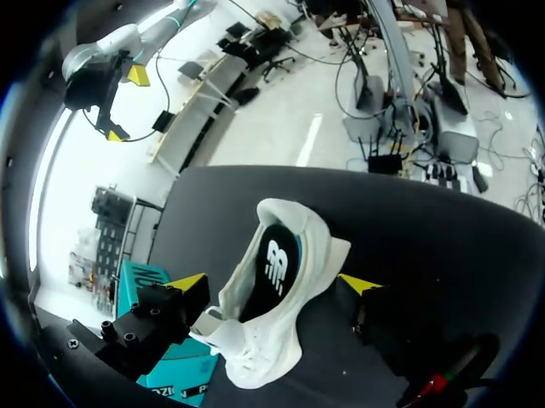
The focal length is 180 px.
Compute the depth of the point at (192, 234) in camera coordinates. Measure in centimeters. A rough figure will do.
About 46 cm from the camera.
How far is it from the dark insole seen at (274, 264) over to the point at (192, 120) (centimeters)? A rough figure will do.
The distance is about 334 cm.
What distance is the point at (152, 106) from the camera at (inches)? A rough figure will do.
That's 81 in.
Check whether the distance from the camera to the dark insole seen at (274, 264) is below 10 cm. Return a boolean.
False
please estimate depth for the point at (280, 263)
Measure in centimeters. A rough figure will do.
Close to 18 cm.
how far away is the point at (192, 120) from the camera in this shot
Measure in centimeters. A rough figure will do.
About 271 cm.
